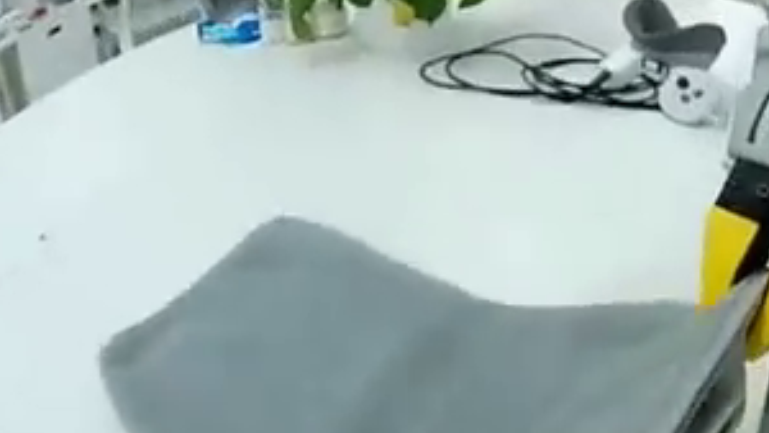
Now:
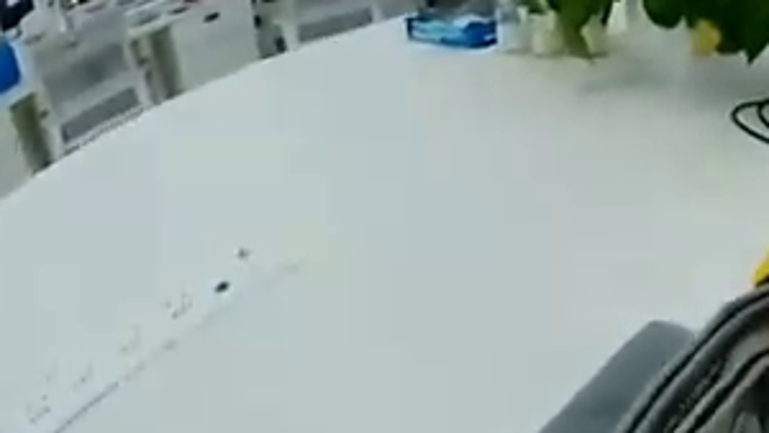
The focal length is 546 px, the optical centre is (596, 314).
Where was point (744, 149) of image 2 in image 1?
[414, 94]
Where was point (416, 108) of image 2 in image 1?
[185, 99]
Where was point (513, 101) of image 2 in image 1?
[254, 83]
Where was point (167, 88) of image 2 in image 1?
[17, 103]
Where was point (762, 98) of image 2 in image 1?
[450, 54]
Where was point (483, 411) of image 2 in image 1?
[166, 274]
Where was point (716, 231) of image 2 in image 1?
[352, 154]
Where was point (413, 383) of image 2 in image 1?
[136, 267]
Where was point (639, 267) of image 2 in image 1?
[285, 183]
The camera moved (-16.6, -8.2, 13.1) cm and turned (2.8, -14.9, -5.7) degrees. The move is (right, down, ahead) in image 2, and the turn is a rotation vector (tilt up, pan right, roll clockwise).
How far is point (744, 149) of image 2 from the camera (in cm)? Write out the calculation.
In image 1: (414, 94)
Lens distortion: too large to triangulate
Depth: about 46.8 cm
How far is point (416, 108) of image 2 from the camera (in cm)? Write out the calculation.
In image 1: (185, 99)
Lens distortion: too large to triangulate
Depth: about 50.8 cm
